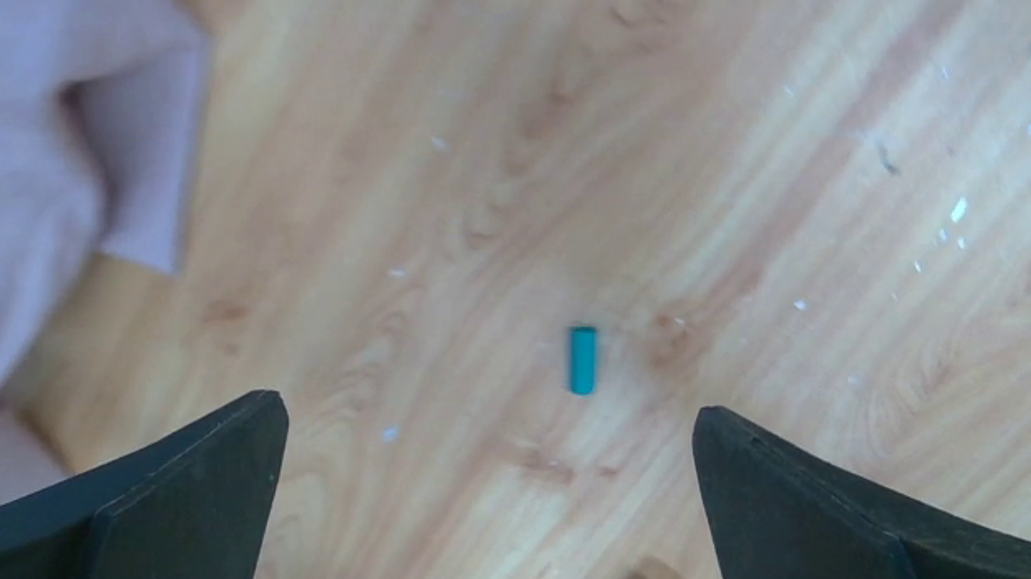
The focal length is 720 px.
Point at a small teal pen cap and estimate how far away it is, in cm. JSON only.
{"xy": [581, 360], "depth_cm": 32.4}
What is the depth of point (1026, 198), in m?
0.278
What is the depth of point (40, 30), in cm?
25.0
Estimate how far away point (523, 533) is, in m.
0.359
